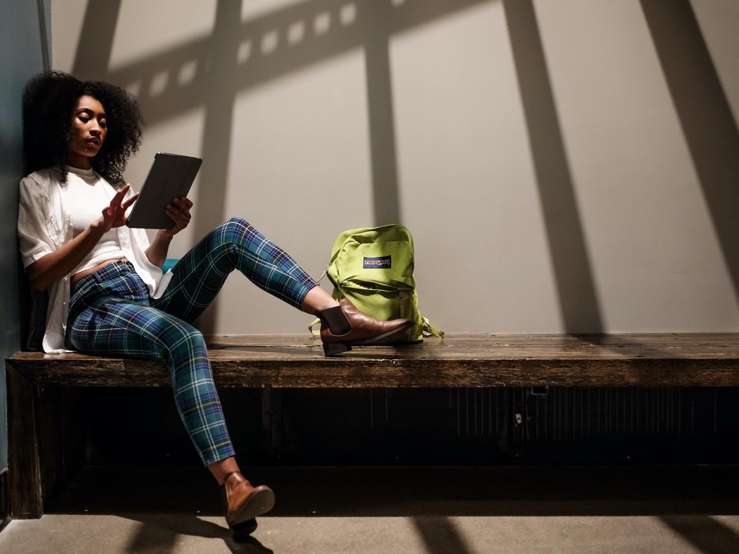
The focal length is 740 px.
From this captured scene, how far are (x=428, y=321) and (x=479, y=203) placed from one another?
1.81ft

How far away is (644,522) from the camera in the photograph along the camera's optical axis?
2.51m

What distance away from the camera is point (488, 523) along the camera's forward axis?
2504mm

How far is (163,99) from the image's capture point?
3113mm

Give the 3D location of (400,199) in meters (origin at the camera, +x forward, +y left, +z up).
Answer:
(3.14, -0.13, 0.33)

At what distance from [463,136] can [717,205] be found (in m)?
1.13

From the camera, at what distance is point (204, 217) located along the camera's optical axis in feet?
10.3

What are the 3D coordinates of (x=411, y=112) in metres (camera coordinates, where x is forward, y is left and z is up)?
(3.13, -0.18, 0.70)

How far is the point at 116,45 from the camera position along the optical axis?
10.2 ft

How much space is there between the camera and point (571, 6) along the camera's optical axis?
10.3ft

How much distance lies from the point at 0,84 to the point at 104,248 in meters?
0.66

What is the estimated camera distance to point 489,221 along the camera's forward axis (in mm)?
3156

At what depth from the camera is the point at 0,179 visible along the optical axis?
8.09 feet

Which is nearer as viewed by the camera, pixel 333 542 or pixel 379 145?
pixel 333 542

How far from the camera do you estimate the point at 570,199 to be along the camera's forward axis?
3163 millimetres

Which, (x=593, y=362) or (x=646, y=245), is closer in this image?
(x=593, y=362)

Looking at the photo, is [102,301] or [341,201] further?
[341,201]

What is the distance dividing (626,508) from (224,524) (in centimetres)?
141

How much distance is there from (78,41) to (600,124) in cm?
225

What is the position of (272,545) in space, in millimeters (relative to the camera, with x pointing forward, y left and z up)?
(2310, 306, -843)

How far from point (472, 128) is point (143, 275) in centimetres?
149
